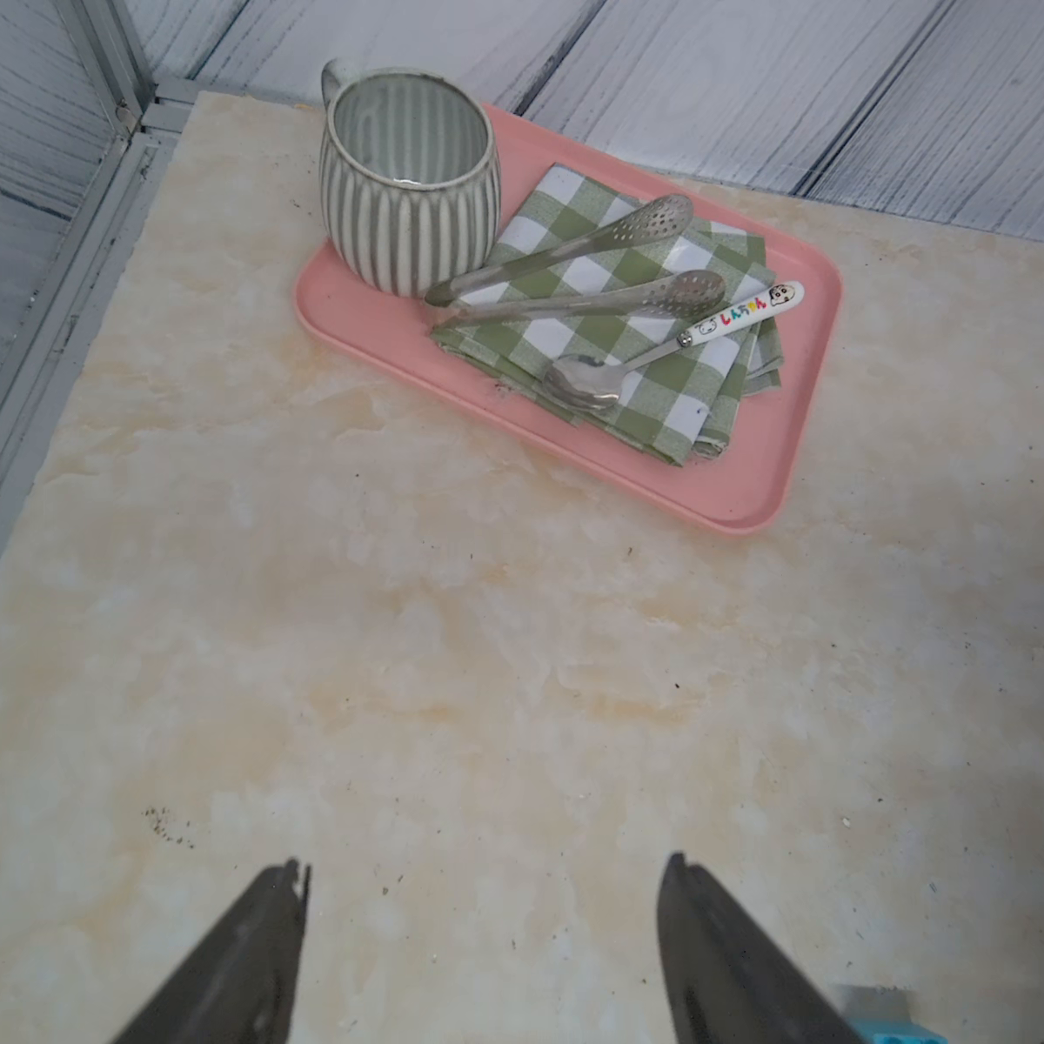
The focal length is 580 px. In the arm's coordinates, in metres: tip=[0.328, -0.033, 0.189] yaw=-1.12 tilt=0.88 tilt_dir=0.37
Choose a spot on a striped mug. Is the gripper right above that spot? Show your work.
Striped mug: pixel (409, 161)
Spot straight below the gripper: (424, 838)
Error right in the picture ≈ -0.020 m
Error up in the picture ≈ 0.347 m
Picture right, in the arm's axes = (cos(yaw), sin(yaw)) = (cos(-1.12), sin(-1.12)) = (0.436, -0.900)
Picture up, in the arm's axes = (-sin(yaw), cos(yaw)) = (0.900, 0.436)
Move = error right × picture right + error up × picture up = -0.020 × (0.436, -0.900) + 0.347 × (0.900, 0.436) = (0.304, 0.169) m
New position = tip + move = (0.328, -0.033) + (0.304, 0.169) = (0.632, 0.136) m
Length of the move = √(0.304² + 0.169²) = 0.348 m
Lined up (within 0.02 m)? 0.348 ≥ 0.02, so no
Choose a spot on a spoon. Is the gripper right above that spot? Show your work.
Spoon: pixel (659, 219)
Spot straight below the gripper: (424, 838)
Error right in the picture ≈ 0.136 m
Error up in the picture ≈ 0.327 m
Picture right, in the arm's axes = (cos(yaw), sin(yaw)) = (cos(-1.12), sin(-1.12)) = (0.436, -0.900)
Picture up, in the arm's axes = (-sin(yaw), cos(yaw)) = (0.900, 0.436)
Move = error right × picture right + error up × picture up = 0.136 × (0.436, -0.900) + 0.327 × (0.900, 0.436) = (0.354, 0.020) m
New position = tip + move = (0.328, -0.033) + (0.354, 0.020) = (0.682, -0.013) m
Length of the move = √(0.354² + 0.020²) = 0.355 m
Lined up (within 0.02 m)? 0.355 ≥ 0.02, so no
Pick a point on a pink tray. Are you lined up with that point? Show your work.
Pink tray: pixel (728, 494)
Spot straight below the gripper: (424, 838)
Error right in the picture ≈ 0.167 m
Error up in the picture ≈ 0.165 m
Picture right, in the arm's axes = (cos(yaw), sin(yaw)) = (cos(-1.12), sin(-1.12)) = (0.436, -0.900)
Picture up, in the arm's axes = (-sin(yaw), cos(yaw)) = (0.900, 0.436)
Move = error right × picture right + error up × picture up = 0.167 × (0.436, -0.900) + 0.165 × (0.900, 0.436) = (0.221, -0.078) m
New position = tip + move = (0.328, -0.033) + (0.221, -0.078) = (0.549, -0.111) m
Length of the move = √(0.221² + (-0.078)²) = 0.234 m
Lined up (within 0.02 m)? 0.234 ≥ 0.02, so no
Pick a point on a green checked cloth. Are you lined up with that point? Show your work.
Green checked cloth: pixel (682, 397)
Spot straight below the gripper: (424, 838)
Error right in the picture ≈ 0.141 m
Error up in the picture ≈ 0.213 m
Picture right, in the arm's axes = (cos(yaw), sin(yaw)) = (cos(-1.12), sin(-1.12)) = (0.436, -0.900)
Picture up, in the arm's axes = (-sin(yaw), cos(yaw)) = (0.900, 0.436)
Move = error right × picture right + error up × picture up = 0.141 × (0.436, -0.900) + 0.213 × (0.900, 0.436) = (0.253, -0.034) m
New position = tip + move = (0.328, -0.033) + (0.253, -0.034) = (0.581, -0.067) m
Length of the move = √(0.253² + (-0.034)²) = 0.255 m
Lined up (within 0.02 m)? 0.255 ≥ 0.02, so no
